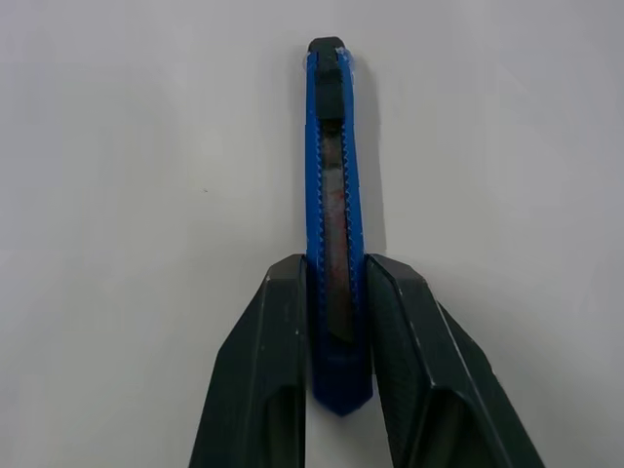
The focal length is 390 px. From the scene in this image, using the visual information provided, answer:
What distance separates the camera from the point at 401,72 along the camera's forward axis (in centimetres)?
12.4

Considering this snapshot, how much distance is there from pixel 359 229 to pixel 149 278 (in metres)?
0.059

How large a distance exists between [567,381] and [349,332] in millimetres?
53

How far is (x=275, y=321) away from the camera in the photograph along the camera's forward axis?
0.068 meters

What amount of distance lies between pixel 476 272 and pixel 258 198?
0.064 meters

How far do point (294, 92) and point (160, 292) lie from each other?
7.3 centimetres

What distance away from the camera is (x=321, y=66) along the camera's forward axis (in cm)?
11.0

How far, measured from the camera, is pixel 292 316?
0.069 metres

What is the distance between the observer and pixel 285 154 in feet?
0.382

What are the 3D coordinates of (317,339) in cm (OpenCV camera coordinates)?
(0.1, 2.4, 9.0)

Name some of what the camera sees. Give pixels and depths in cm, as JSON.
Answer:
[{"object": "blue cutter", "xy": [331, 156], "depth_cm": 10.4}]

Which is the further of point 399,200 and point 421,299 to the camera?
point 399,200

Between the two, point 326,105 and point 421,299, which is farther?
point 326,105

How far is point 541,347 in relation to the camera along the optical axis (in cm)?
9.2

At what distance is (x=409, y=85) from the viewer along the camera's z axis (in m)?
0.122

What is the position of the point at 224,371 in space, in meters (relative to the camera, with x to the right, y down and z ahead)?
(-0.014, 0.022, 0.062)

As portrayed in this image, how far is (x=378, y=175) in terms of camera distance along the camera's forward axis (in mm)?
114

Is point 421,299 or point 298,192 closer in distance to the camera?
point 421,299
